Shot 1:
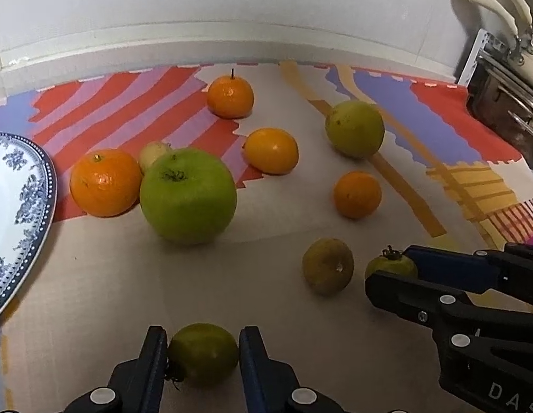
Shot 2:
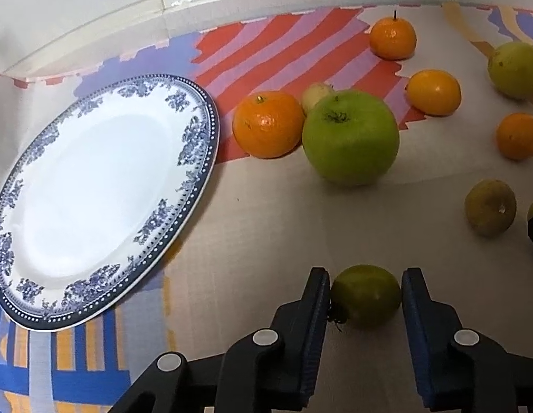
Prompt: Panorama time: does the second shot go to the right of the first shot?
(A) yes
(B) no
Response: B

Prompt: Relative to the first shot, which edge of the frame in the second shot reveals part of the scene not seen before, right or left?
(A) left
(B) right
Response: A

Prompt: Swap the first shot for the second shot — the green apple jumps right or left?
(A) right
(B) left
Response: A

